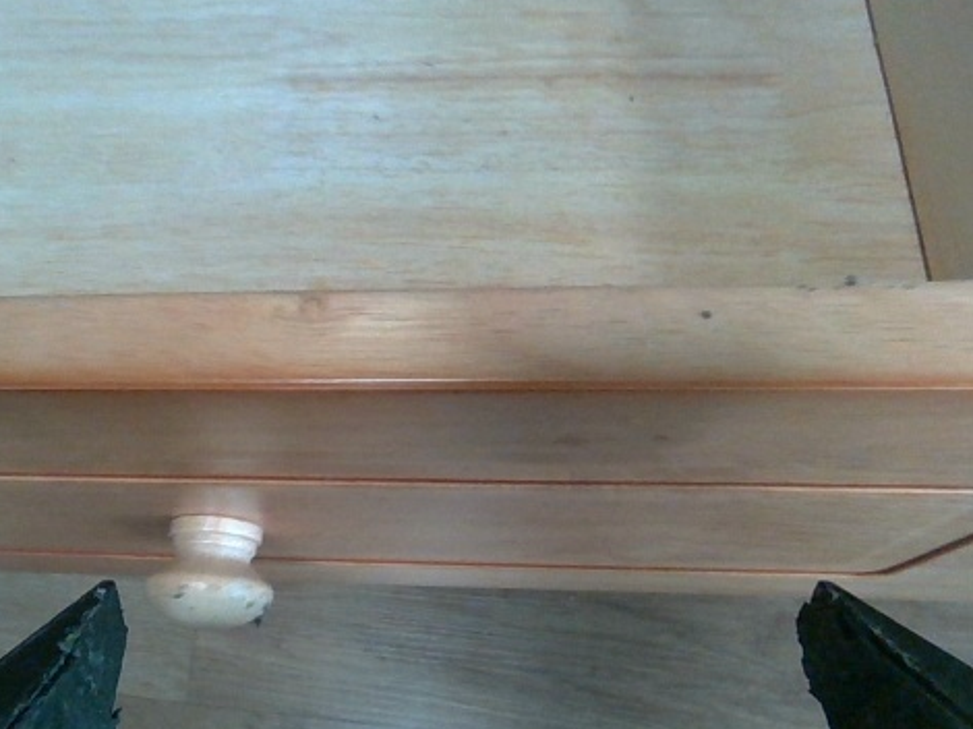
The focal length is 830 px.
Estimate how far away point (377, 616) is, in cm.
48.1
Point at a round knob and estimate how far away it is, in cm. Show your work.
Pixel: (210, 589)
Edges: (210, 516), (210, 626)
Span in pixels = 626 - 516 = 110 px
True span ≈ 2.1 cm
Distance = focal length × true span / span in pixels = 830 × 2.1 / 110 = 15.8 cm
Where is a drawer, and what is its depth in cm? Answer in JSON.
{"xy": [657, 527], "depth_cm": 15.3}
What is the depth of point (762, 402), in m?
0.099
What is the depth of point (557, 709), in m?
0.451
